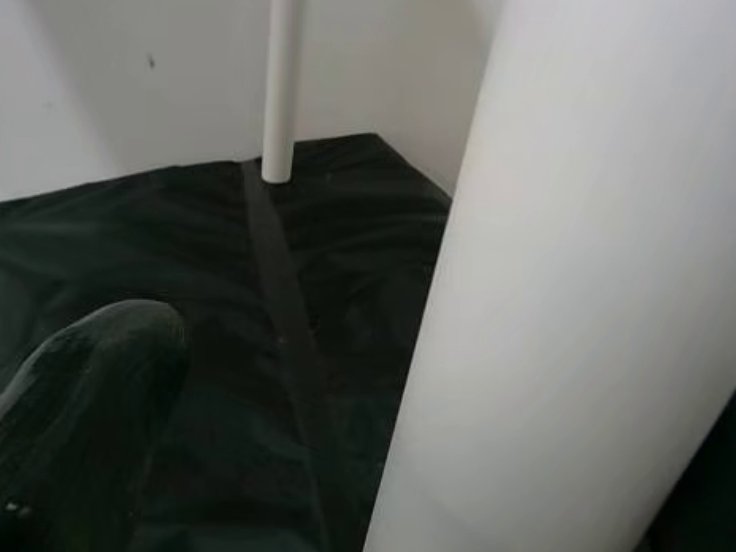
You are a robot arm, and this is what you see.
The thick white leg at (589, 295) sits 6 cm from the camera.
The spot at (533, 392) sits 6 cm from the camera.
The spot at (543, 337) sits 6 cm from the camera.
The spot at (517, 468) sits 7 cm from the camera.
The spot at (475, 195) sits 7 cm from the camera.
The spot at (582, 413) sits 6 cm from the camera.
